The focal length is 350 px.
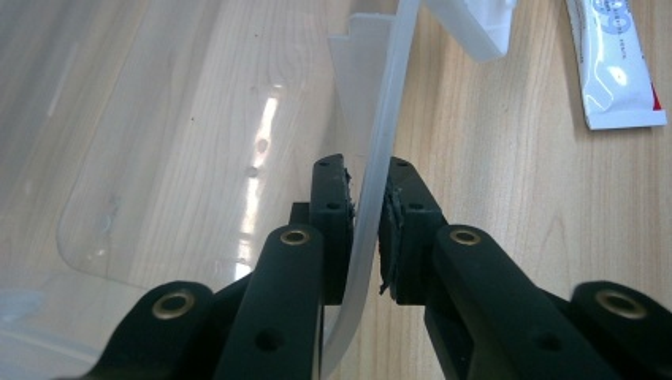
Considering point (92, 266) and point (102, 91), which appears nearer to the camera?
point (92, 266)

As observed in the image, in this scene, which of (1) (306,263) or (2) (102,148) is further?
(2) (102,148)

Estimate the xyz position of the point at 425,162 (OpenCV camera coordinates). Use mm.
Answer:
(46, -14, 178)

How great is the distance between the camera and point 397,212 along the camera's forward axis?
8.5 centimetres

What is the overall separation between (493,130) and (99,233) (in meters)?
0.222

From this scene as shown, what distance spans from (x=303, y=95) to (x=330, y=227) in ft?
0.430

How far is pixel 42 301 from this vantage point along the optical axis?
0.607ft

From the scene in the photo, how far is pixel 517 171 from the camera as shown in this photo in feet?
0.562

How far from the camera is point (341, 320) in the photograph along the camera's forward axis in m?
0.087

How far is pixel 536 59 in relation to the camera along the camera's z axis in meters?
0.186

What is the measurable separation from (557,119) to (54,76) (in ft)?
1.002

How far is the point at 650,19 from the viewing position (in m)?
0.184

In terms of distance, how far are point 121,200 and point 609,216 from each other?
9.96 inches

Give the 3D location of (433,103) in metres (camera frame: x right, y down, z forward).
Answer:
(0.053, -0.047, 0.187)

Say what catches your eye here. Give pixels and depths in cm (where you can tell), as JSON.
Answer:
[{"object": "small white tube", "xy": [612, 72], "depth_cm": 16.9}, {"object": "box", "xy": [381, 119]}]

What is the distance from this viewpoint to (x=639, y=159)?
0.165 meters

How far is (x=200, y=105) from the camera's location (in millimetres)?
204
